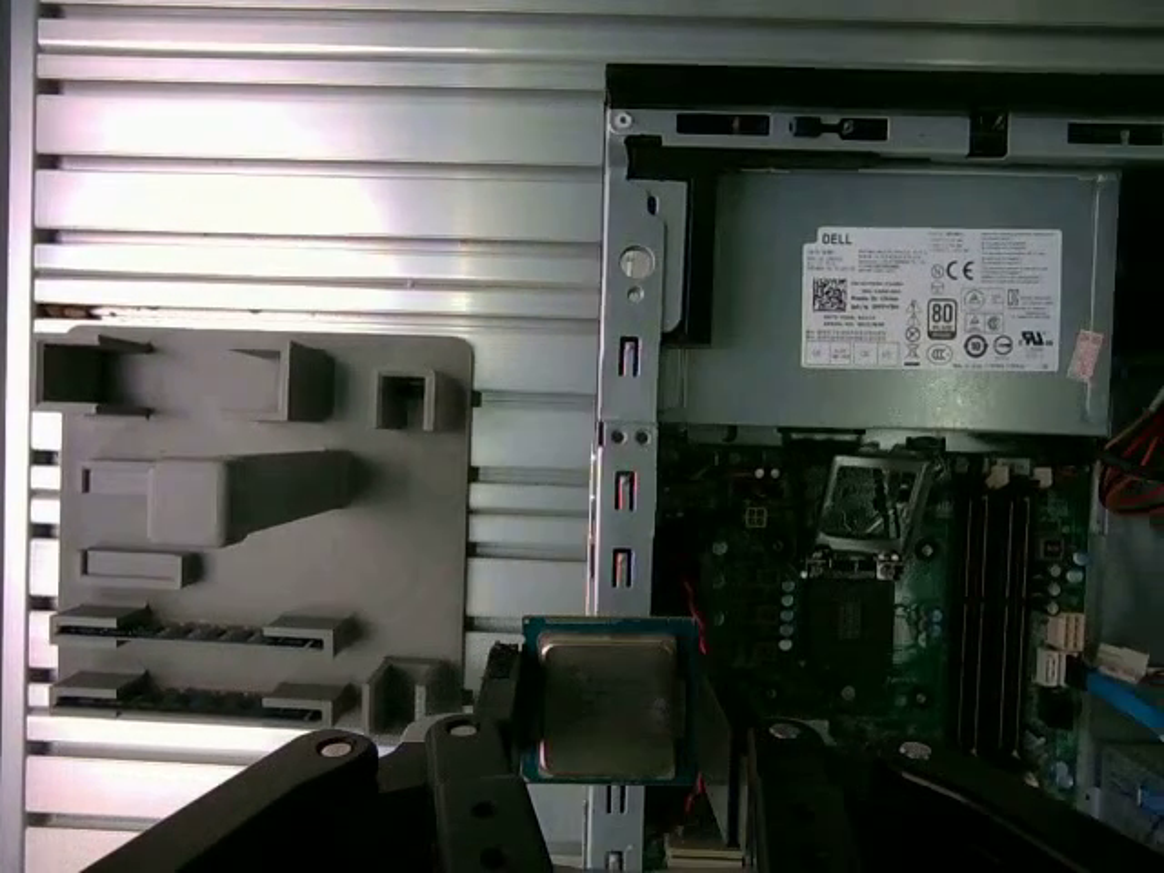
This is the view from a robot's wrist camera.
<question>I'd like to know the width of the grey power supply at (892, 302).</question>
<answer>Around 7.7 cm across.</answer>
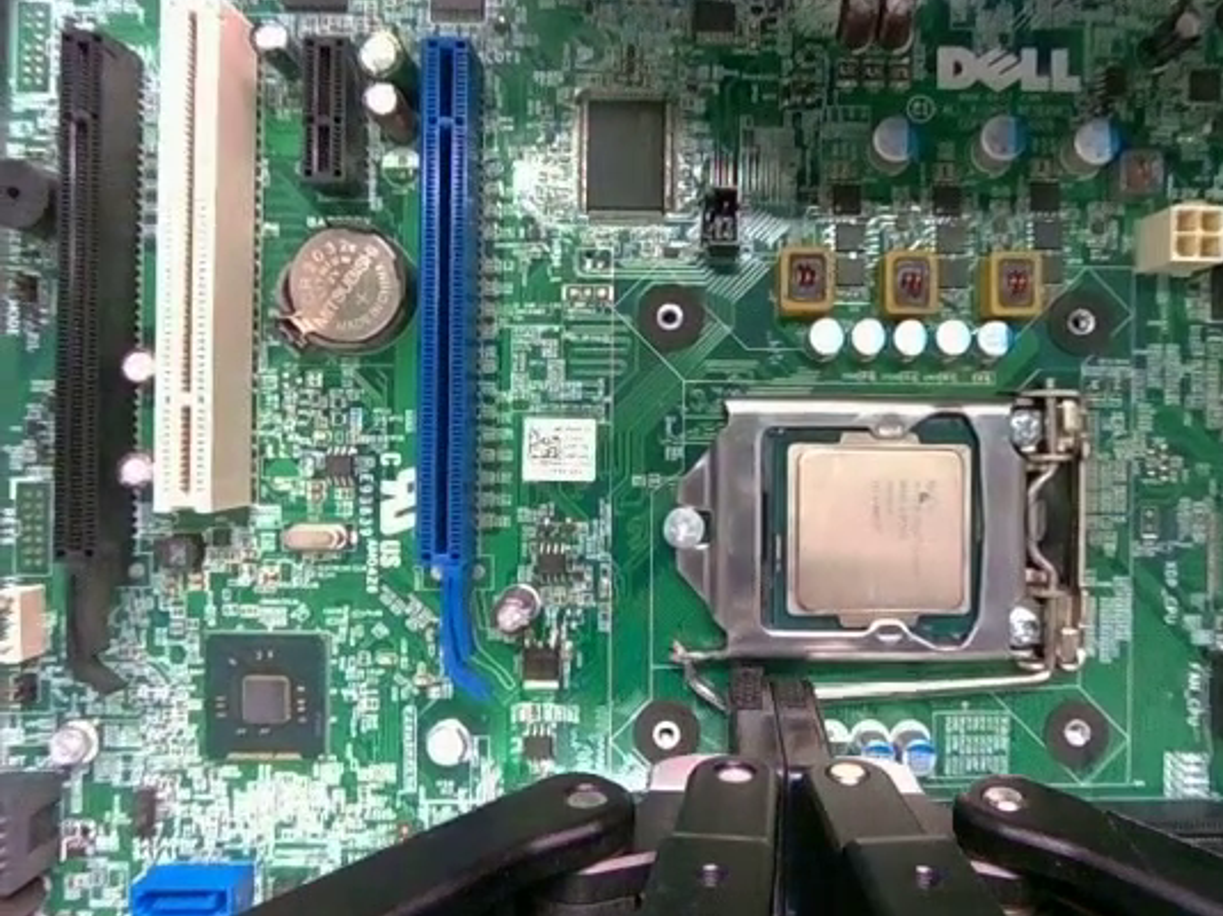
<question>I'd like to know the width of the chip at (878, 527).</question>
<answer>Around 3.2 cm across.</answer>
